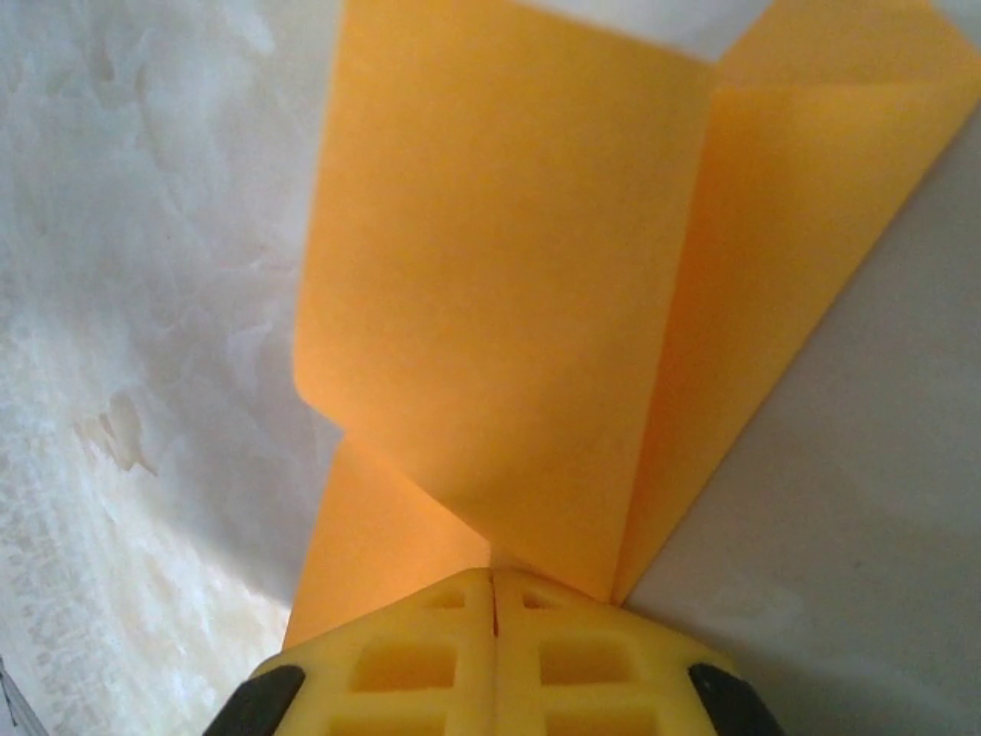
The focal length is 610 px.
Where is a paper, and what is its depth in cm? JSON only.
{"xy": [498, 298], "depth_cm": 7.7}
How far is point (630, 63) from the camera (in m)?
0.061
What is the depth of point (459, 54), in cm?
7.2
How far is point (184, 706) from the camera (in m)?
0.219
